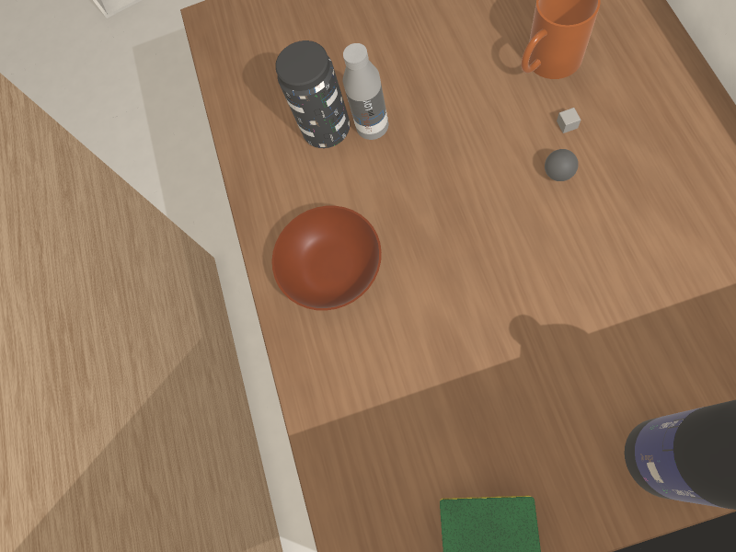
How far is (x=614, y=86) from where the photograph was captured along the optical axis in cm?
80.4

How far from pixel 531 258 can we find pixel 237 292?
1258 mm

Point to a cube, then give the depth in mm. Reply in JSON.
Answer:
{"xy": [569, 120], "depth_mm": 773}

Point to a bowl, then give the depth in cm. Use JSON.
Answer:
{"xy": [327, 258], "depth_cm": 77.9}

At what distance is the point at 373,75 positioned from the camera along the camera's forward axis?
722mm

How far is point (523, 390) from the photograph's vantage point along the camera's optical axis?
69.1cm

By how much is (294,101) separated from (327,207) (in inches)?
5.63

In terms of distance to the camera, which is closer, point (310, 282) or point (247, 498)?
point (310, 282)

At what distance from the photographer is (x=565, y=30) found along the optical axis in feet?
2.396

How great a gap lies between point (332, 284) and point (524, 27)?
494mm

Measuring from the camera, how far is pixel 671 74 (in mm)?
797

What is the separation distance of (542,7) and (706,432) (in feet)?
1.965

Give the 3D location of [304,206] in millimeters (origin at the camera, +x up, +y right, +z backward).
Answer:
(101, -93, -815)

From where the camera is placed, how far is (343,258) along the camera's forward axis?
0.776m

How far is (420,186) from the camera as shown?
798mm

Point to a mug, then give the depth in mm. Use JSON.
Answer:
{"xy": [557, 40], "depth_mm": 748}

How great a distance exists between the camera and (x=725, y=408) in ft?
1.452

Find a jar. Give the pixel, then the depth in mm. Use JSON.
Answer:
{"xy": [313, 93], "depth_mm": 714}

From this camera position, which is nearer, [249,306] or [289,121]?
[289,121]

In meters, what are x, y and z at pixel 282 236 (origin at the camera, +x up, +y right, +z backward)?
(0.053, -0.115, -0.761)

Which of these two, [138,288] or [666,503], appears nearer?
[666,503]
